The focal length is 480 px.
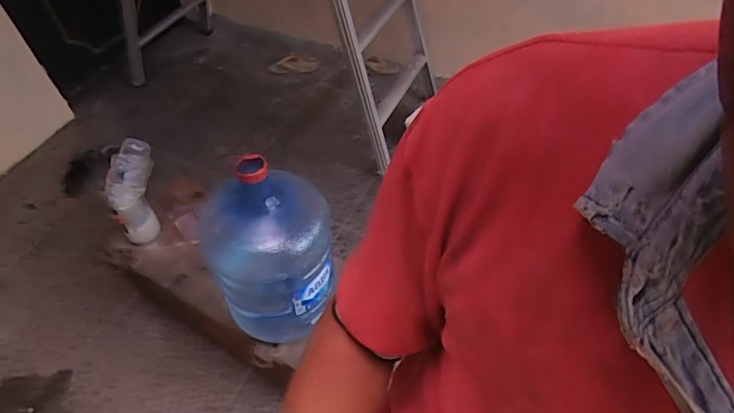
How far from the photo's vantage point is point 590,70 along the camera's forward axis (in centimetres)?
20.4

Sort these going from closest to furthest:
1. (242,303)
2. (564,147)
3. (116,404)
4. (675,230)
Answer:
(675,230) → (564,147) → (242,303) → (116,404)

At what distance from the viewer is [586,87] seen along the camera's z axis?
0.665 ft

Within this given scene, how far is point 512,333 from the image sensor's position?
0.228m

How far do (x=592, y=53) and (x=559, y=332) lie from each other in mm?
122

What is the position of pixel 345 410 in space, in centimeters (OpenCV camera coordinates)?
(-1.7, 16.1, 37.8)

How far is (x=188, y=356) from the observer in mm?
1482

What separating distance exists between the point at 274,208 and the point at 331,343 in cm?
52.5

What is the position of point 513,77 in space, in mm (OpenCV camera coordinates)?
(67, -59, 218)

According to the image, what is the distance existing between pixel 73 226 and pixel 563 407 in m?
1.929

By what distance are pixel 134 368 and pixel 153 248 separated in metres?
0.435

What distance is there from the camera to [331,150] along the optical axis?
1967mm

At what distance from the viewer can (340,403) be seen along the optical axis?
37.9cm

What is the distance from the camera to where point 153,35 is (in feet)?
7.350

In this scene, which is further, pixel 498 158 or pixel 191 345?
pixel 191 345

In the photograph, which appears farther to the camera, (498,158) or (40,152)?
(40,152)

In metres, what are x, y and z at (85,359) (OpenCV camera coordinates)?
(-0.877, 0.476, 1.486)

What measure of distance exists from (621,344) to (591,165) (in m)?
0.073

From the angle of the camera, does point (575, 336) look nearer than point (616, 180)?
No

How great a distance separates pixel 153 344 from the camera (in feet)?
5.020

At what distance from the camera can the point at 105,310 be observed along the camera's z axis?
159.8 cm

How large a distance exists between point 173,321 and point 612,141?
1609 millimetres

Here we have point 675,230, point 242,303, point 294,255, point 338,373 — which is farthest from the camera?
point 242,303
